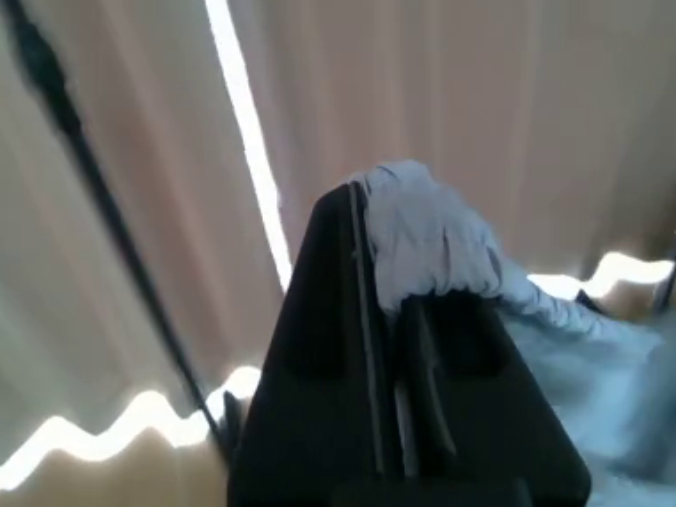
Pick the nearer of the point at [55, 468] and the point at [270, 96]. Reply in plain English.
I'd say the point at [270, 96].

is the point at [6, 288] behind the point at [673, 146] depth-wise
no

Say how far the point at [270, 96] is from the point at [6, 288]. Report lengths in centimeters. Reply in plain English.
Estimated: 46.7 centimetres.

From this vantage point, how far off is the point at [107, 428]? Report lengths in centimeters. Reply in plain English.
Depth: 113.2 centimetres.

